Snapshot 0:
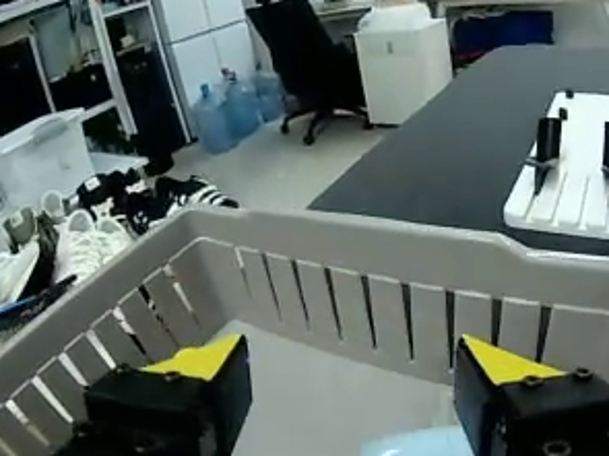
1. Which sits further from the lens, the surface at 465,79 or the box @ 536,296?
the surface at 465,79
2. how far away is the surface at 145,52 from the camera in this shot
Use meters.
approx. 2.95 meters
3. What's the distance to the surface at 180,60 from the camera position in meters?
approx. 3.04 meters
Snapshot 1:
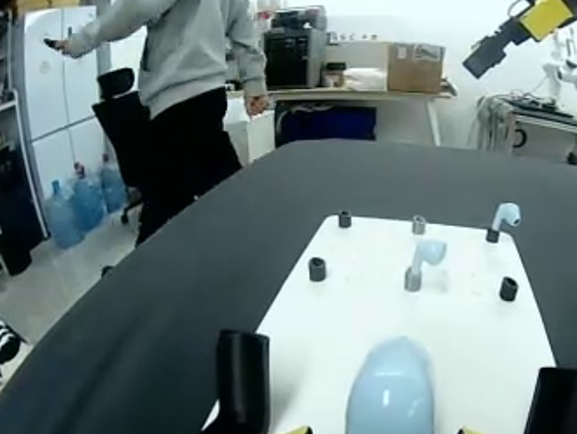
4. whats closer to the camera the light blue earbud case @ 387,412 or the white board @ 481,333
the light blue earbud case
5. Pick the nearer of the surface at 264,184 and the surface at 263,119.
the surface at 264,184
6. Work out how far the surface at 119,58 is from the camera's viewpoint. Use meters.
approx. 3.05 meters
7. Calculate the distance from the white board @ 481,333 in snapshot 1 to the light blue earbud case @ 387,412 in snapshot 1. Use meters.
approx. 0.12 meters
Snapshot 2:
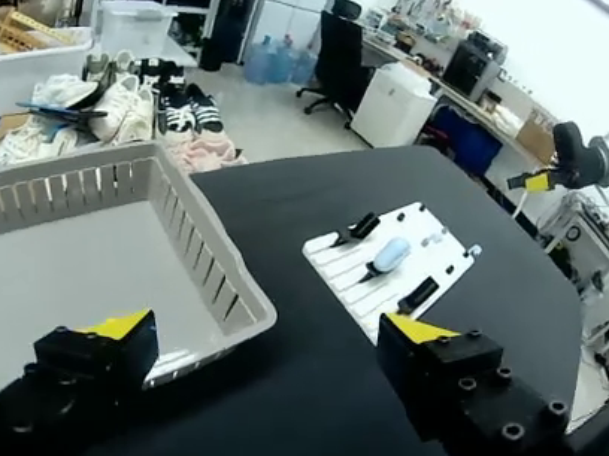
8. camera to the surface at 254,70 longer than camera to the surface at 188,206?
yes
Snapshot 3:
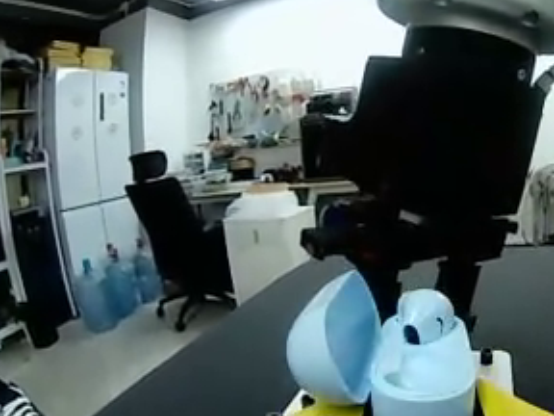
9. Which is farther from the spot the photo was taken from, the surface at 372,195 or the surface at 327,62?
the surface at 327,62
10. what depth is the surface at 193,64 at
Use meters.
approx. 3.98 meters
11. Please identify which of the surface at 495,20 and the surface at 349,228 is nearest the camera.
the surface at 495,20
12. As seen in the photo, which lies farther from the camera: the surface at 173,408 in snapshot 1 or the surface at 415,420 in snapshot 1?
the surface at 173,408 in snapshot 1
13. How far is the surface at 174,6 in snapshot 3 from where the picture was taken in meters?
approx. 3.74 meters
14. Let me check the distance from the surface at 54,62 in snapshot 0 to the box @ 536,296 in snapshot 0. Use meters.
approx. 3.48 meters
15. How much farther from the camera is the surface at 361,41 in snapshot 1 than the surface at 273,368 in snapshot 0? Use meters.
2.50 meters
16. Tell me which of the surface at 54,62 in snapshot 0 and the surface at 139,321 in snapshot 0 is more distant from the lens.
the surface at 54,62 in snapshot 0
